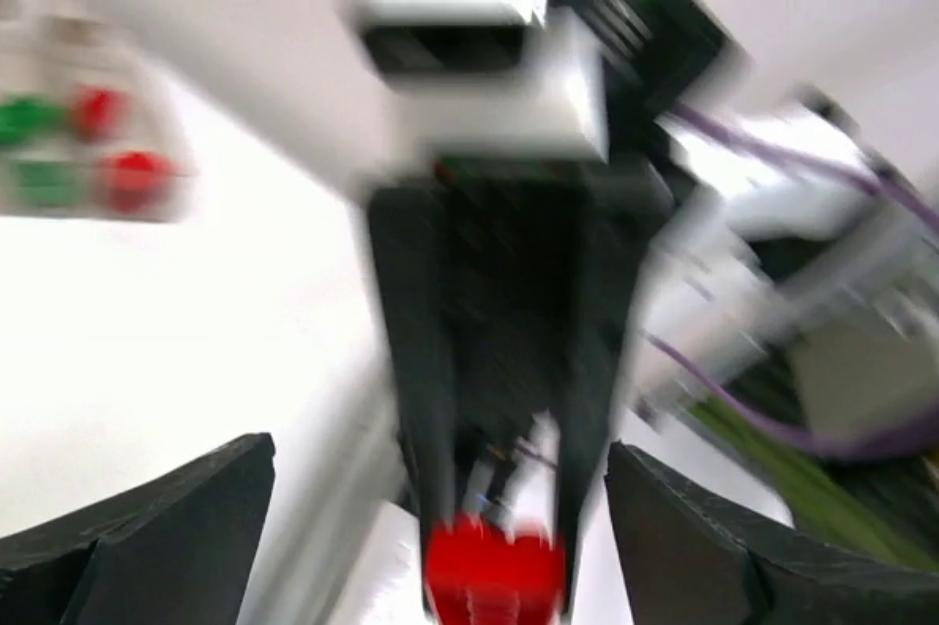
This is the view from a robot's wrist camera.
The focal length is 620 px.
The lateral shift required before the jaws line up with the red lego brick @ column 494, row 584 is 1.6 cm right.
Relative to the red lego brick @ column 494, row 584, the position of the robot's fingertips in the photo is higher.
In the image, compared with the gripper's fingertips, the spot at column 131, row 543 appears lower.
